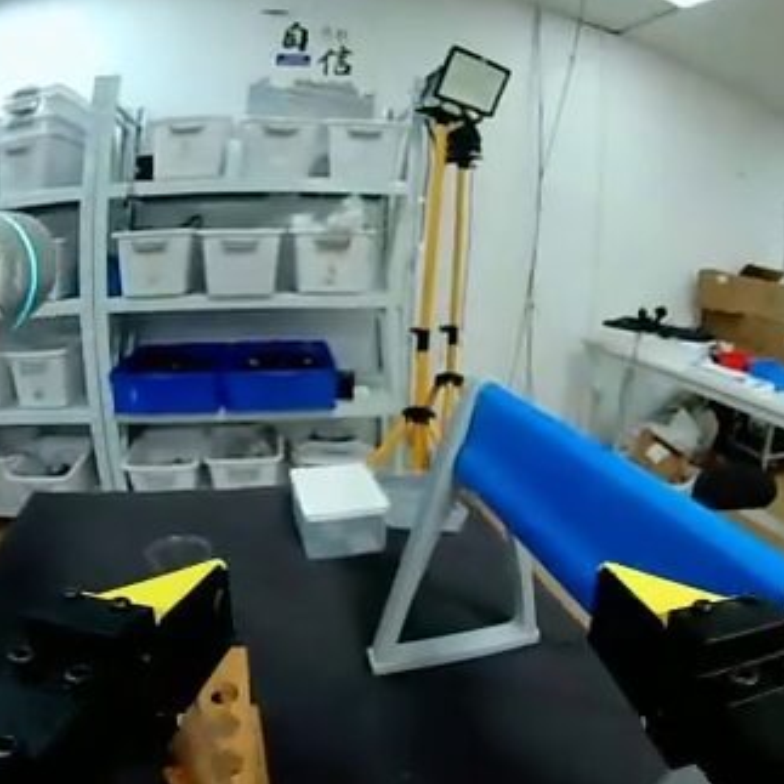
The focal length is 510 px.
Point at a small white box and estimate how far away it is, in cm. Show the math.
Position in the image: (338, 501)
Edge pixels: (296, 515), (386, 507)
Size in the image = sqrt((386 - 296)**2 + (515 - 507)**2) = 90 px
Actual size ~ 10.5 cm
Depth = focal length * actual size / size in the image = 510 * 10.5 / 90 = 59.5 cm
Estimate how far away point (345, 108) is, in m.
2.110
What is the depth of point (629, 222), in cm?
272.3
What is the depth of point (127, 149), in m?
1.705
